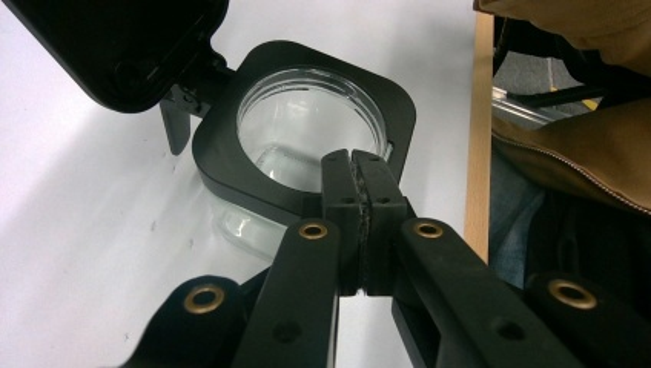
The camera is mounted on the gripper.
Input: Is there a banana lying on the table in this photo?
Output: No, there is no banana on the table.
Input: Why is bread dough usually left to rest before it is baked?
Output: Resting gives the yeast time to make gas so that the dough rises.
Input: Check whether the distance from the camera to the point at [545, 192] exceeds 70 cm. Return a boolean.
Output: false
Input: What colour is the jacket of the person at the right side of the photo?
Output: Brown
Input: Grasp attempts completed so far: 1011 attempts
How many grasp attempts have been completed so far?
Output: 1011 attempts
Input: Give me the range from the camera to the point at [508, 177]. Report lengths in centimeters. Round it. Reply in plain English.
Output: It's 32 cm away.
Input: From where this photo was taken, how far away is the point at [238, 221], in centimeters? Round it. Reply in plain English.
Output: I'd say 19 cm.
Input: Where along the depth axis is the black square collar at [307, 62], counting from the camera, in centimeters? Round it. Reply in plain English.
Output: Depth: 14 cm.
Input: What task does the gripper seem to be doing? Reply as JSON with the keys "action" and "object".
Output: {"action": "gripping or reaching for the rim", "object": "clear container with an open lid"}
